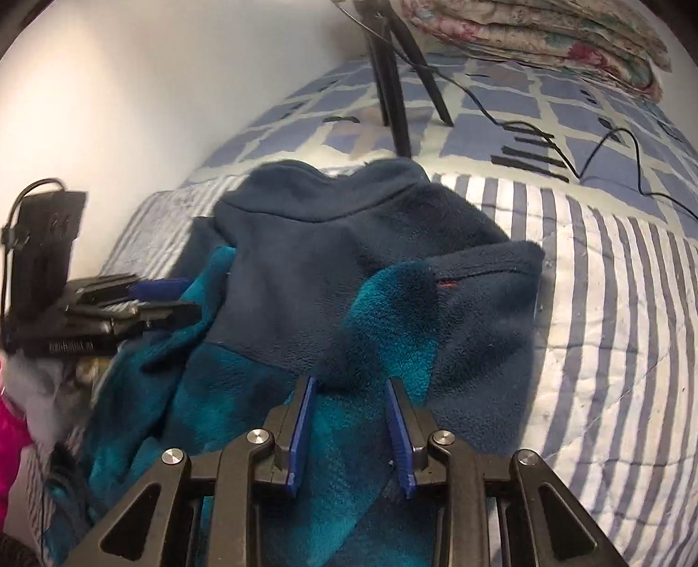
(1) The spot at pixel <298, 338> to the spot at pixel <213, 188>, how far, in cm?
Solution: ~29.2 centimetres
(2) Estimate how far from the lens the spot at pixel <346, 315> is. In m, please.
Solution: It's roughly 0.142 metres from the lens.
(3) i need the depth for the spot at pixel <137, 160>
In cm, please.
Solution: I'd estimate 39.4 centimetres.
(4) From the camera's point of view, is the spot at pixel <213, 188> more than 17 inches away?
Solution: no
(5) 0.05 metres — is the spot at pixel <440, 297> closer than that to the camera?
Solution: no
